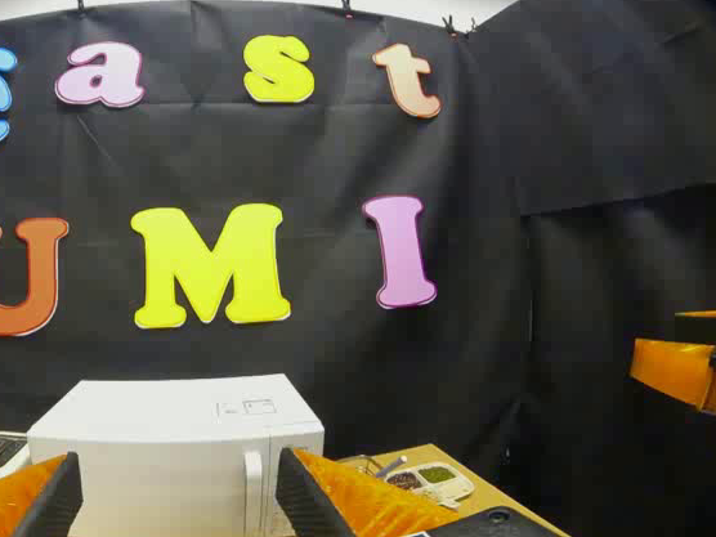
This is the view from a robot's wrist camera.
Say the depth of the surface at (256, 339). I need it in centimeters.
85.0 centimeters.
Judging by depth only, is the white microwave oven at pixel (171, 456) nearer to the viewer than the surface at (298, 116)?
Yes.
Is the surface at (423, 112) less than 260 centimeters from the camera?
Yes.
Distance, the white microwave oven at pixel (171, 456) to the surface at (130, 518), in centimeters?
Roughly 13.9 centimeters in a straight line.
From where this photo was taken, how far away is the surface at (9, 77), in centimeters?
Around 62.9 centimeters.
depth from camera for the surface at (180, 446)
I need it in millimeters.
423 millimeters.
